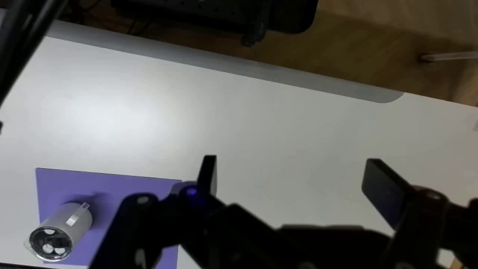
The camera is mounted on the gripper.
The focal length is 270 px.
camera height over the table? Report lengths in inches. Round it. 23
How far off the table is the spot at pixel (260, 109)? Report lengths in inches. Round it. 0
